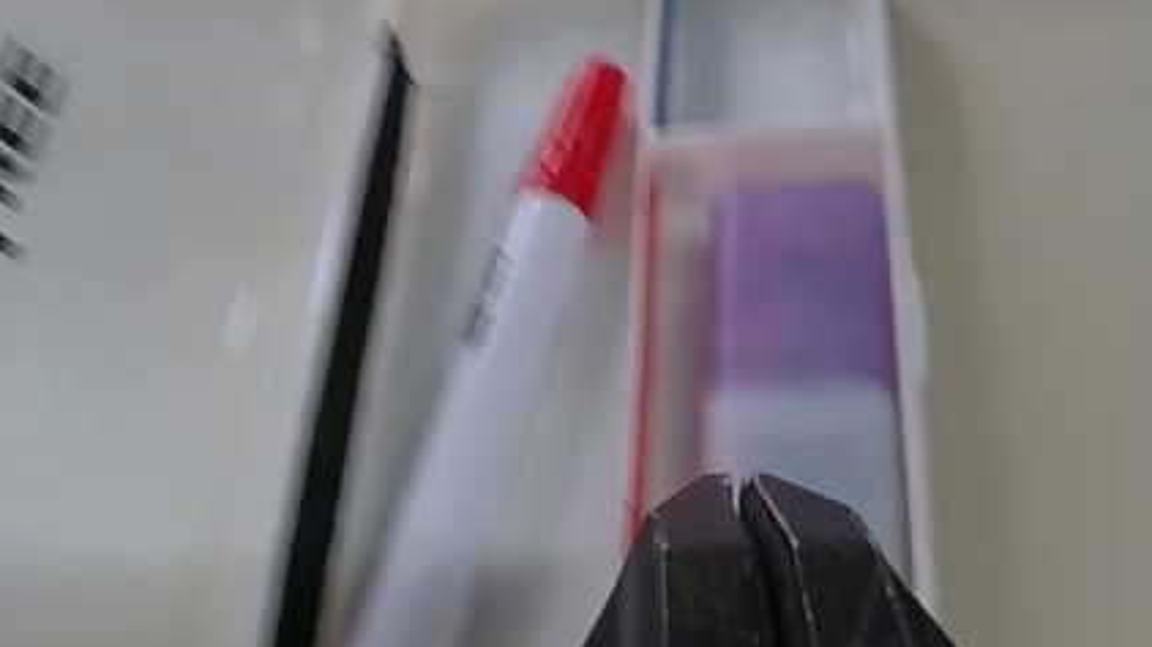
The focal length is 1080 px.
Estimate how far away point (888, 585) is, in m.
0.076
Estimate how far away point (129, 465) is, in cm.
14.2
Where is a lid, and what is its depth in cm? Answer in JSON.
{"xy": [77, 58], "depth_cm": 15.3}
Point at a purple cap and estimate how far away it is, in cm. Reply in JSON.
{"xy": [803, 279], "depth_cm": 15.0}
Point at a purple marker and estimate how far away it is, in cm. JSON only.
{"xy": [803, 367], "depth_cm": 14.3}
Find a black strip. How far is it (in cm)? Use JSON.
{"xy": [307, 563], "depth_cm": 15.0}
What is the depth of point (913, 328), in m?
0.146
